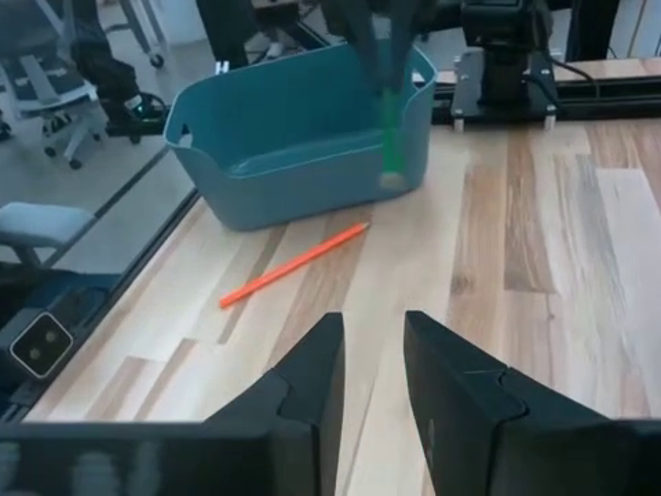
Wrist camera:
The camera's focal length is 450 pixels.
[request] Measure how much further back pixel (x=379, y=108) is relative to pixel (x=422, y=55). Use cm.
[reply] About 11.2 centimeters
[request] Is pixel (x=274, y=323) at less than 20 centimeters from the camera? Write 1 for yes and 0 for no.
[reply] 0
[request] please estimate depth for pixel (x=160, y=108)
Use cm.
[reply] About 76.7 centimeters
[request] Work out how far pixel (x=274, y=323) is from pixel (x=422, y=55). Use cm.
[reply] About 31.1 centimeters
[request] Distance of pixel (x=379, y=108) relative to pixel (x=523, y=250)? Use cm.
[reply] About 27.6 centimeters
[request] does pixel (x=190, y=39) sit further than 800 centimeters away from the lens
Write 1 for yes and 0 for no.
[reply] 0
